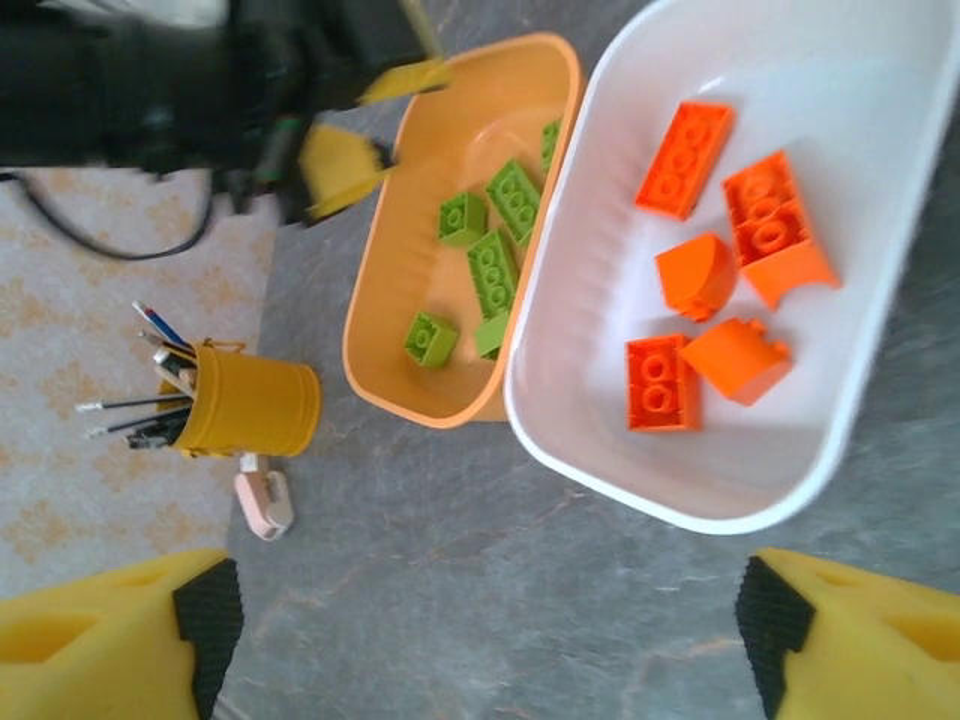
[request] Could you tell me how long the orange lego located at <701, 126> is in the real world?
A. 6.2 cm
B. 3.6 cm
[reply] A
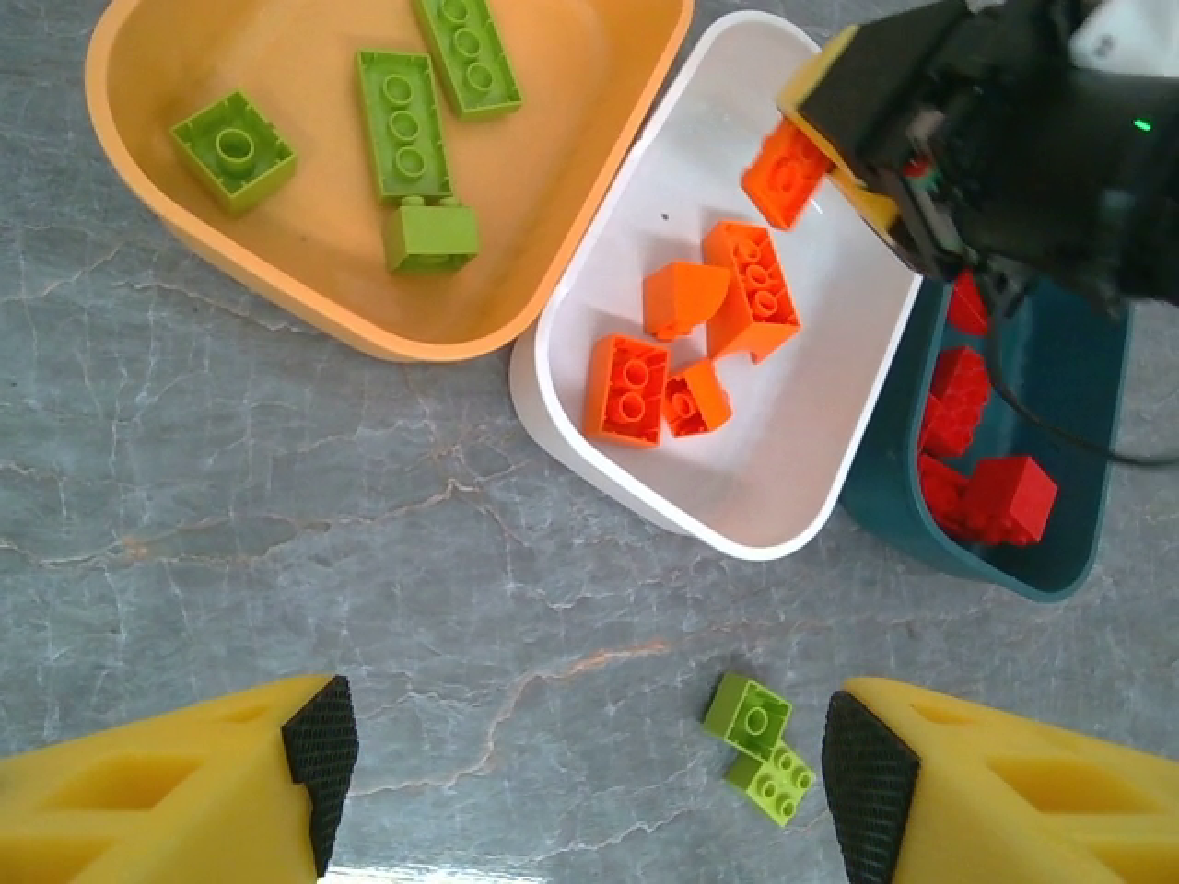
[request] Could you tell me how long the lime green brick located at <428, 238> is in the real world?
A. 3.8 cm
B. 7.3 cm
C. 1.1 cm
D. 2.0 cm
[reply] A
